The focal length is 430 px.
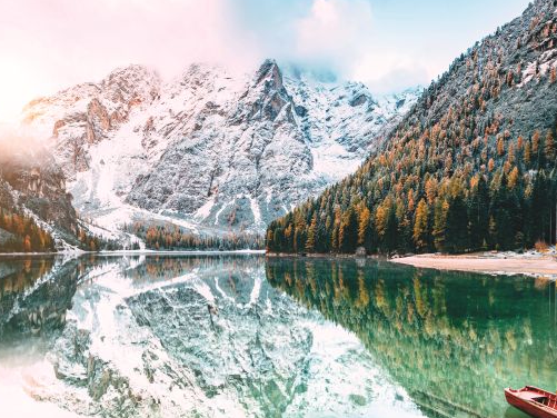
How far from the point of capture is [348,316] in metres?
36.8

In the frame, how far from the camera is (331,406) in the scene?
57.6 feet

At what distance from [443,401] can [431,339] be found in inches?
412

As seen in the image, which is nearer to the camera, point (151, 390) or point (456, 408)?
point (456, 408)

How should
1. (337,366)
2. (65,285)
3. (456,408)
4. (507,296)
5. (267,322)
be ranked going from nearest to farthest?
(456,408) < (337,366) < (267,322) < (507,296) < (65,285)

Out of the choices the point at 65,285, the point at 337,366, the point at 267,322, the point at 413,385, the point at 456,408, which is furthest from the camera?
the point at 65,285

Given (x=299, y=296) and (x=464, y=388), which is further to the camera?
(x=299, y=296)

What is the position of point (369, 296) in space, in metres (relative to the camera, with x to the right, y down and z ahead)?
(10.37, 10.09, 47.33)

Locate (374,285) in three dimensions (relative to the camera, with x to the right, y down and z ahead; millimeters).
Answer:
(13121, 10668, 57265)

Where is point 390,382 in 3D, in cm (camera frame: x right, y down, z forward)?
(547, 852, 1980)

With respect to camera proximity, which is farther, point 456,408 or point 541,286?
point 541,286

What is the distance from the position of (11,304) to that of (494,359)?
46.0 metres

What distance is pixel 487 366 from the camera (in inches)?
822

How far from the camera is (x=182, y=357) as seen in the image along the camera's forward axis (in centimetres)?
2605

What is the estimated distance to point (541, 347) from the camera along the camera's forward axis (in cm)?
2398

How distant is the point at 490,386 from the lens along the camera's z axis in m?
18.2

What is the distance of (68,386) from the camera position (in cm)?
2073

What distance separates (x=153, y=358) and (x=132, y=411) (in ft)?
27.4

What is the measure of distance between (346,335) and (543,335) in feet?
42.1

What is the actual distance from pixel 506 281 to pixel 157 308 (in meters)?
46.1

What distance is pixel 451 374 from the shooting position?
2016 cm

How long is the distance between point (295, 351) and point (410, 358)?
23.8ft

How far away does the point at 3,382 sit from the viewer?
20.8 m
